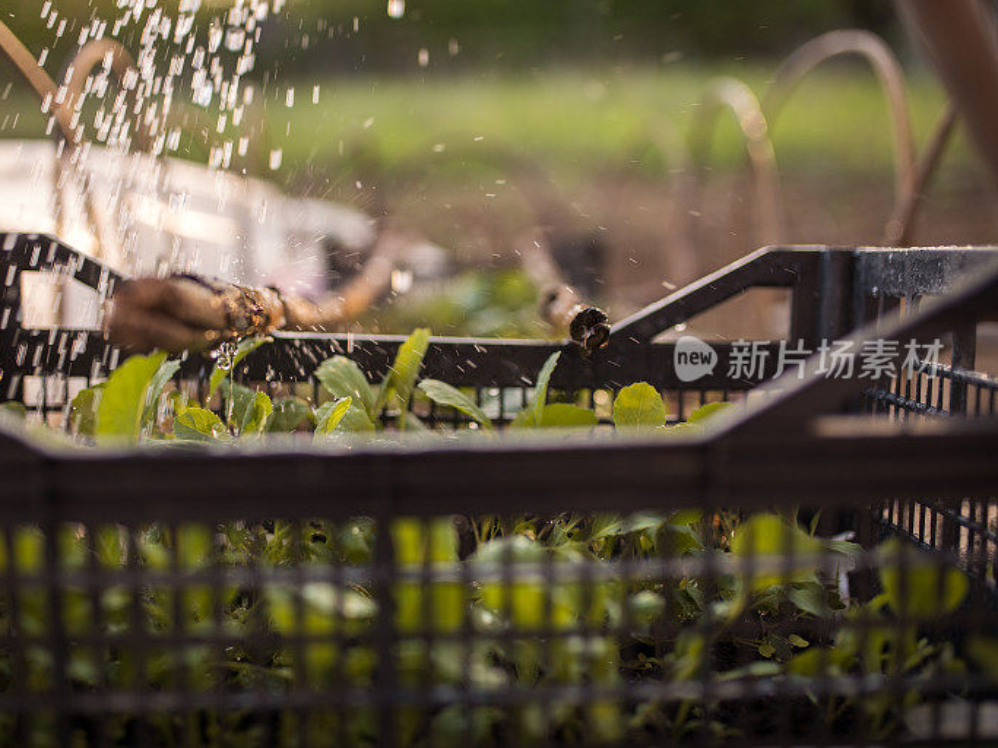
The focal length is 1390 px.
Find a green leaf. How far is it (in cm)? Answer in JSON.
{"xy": [919, 582], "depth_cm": 54.2}
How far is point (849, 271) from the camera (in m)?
0.759
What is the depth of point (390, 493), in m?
0.505
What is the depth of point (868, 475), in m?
0.510
